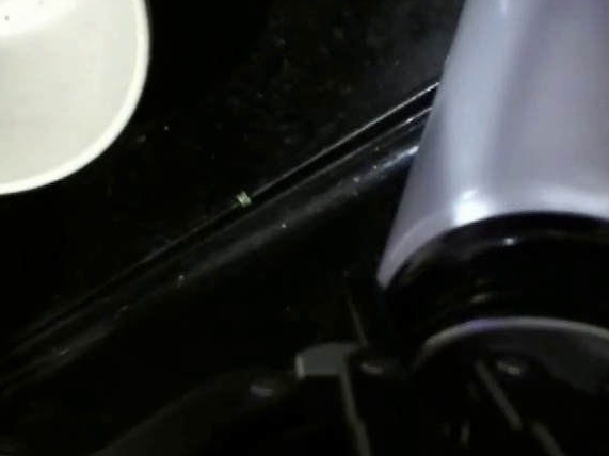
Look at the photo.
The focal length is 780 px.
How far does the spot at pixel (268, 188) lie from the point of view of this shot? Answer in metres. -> The depth is 0.405 m.
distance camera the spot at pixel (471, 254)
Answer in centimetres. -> It's roughly 15.4 cm from the lens.
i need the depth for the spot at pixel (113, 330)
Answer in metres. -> The camera is 0.465 m from the spot at pixel (113, 330).
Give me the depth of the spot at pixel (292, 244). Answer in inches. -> 15.9 in.
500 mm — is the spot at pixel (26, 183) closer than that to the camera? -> Yes.
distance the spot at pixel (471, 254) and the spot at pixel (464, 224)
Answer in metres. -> Somewhere around 0.007 m.
